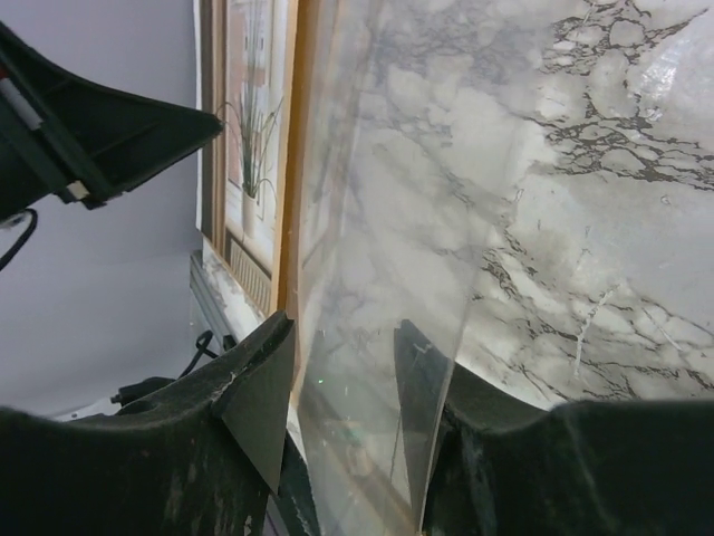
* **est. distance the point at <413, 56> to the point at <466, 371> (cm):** 20.0
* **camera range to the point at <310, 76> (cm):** 33.3
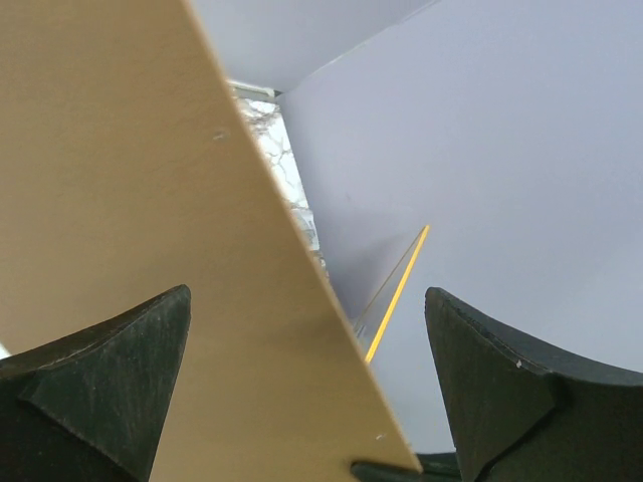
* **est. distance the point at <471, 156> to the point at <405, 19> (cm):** 27.0
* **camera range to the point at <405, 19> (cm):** 68.8
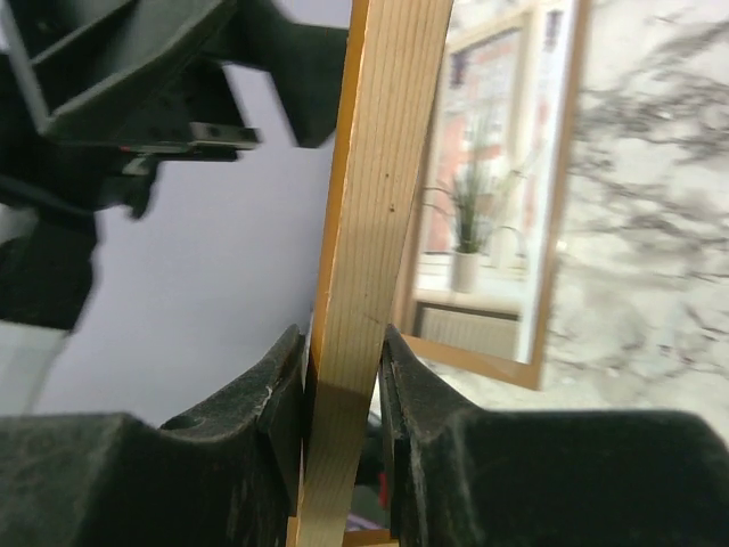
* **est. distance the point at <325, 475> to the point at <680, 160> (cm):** 38.8
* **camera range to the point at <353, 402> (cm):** 11.1
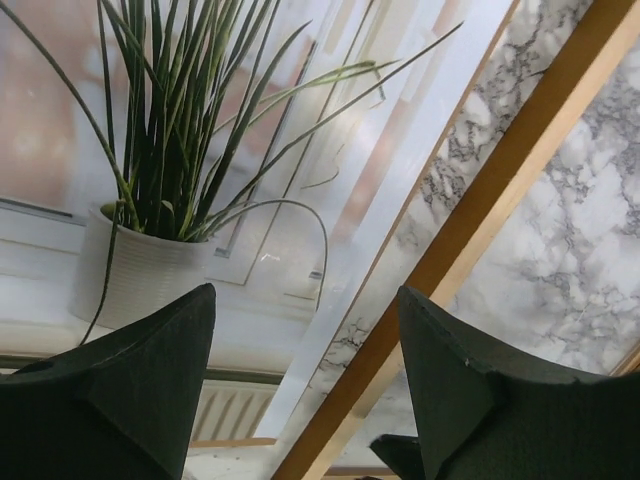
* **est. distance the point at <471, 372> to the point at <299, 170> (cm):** 10.8
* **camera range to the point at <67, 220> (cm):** 13.5
